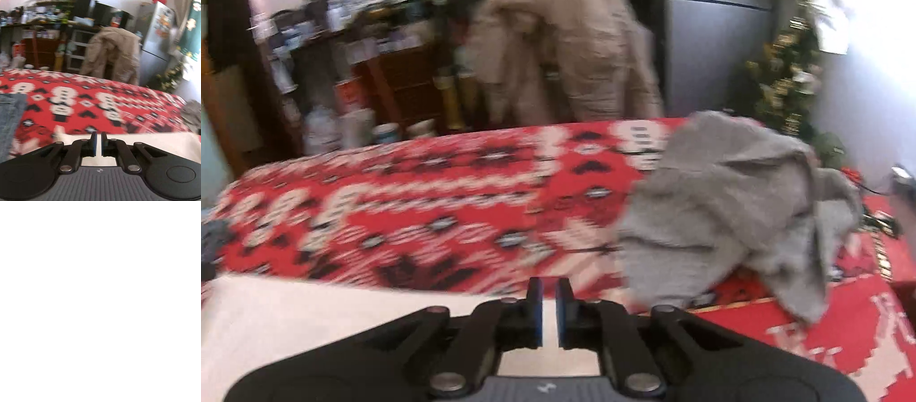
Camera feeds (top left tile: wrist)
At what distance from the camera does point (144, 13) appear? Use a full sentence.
Seen from the camera, point (144, 13) lies at a depth of 1.314 metres.
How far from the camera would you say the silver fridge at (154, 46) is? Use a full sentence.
Relative to the camera, the silver fridge at (154, 46) sits at a depth of 1.365 metres.
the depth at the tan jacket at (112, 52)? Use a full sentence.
The camera depth at the tan jacket at (112, 52) is 0.994 metres.
